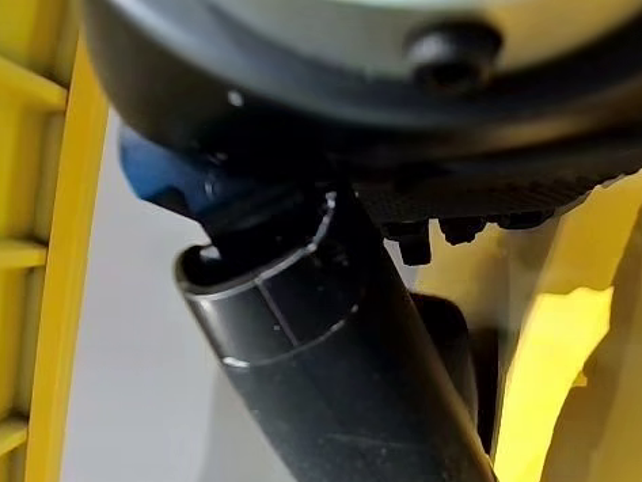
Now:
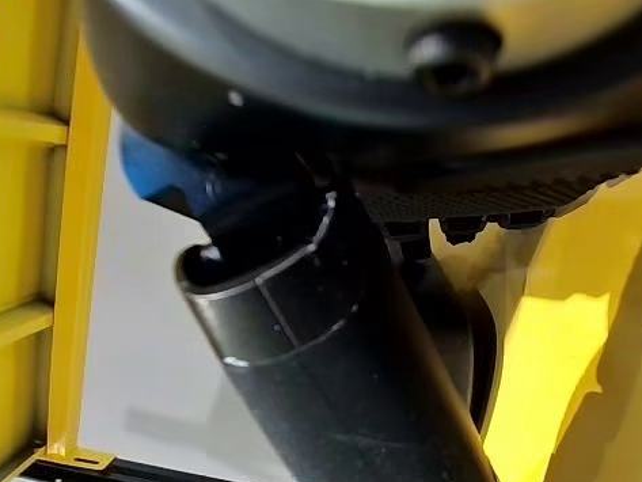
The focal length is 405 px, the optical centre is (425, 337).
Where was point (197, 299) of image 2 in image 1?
on the gripper
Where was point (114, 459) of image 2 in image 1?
out of view
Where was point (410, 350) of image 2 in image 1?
on the gripper
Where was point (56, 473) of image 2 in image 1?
out of view
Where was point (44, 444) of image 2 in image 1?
out of view
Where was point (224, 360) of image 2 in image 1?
on the gripper
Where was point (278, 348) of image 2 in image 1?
on the gripper
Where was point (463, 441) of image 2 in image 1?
on the gripper
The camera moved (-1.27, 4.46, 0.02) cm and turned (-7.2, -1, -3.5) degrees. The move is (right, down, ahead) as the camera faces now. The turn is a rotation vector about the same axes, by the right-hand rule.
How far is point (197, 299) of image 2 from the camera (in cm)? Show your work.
In image 1: it moves with the camera, so can't triangulate
Depth ~ 5.1 cm
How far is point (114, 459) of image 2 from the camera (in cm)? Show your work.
In image 1: out of view, so can't triangulate
Depth ~ 58.9 cm
